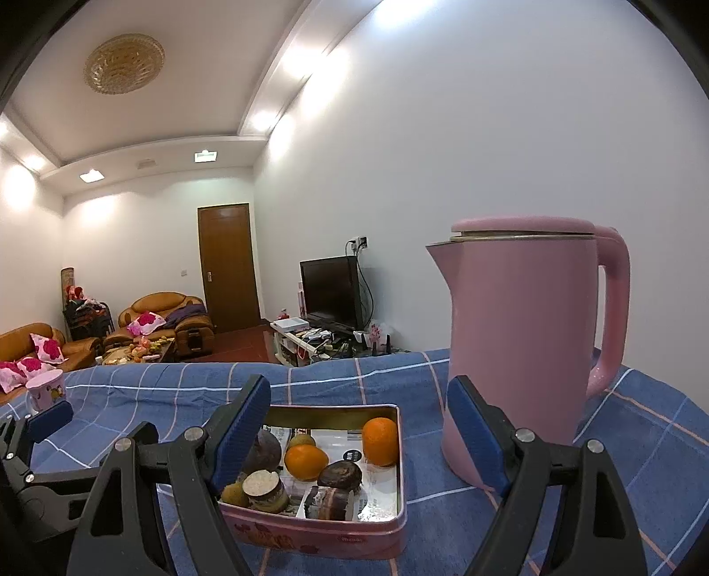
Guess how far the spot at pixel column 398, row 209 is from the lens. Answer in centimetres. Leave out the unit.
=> 139.8
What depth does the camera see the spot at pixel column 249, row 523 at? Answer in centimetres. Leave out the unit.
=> 13.0
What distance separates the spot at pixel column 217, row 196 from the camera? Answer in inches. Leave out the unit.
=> 152.3
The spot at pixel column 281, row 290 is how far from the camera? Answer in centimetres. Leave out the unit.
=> 336.5
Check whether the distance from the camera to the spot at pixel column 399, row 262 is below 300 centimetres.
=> Yes
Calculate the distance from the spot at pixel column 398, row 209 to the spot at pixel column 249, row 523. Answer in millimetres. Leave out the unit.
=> 1460
